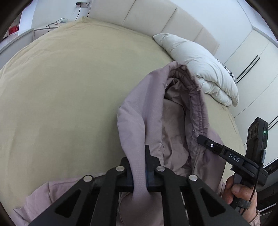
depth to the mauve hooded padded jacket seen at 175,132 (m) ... 0.213
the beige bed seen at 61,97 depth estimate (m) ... 0.179
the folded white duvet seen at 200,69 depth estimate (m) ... 0.506
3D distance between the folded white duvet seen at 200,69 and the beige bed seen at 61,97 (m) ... 0.669
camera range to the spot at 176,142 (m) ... 0.205
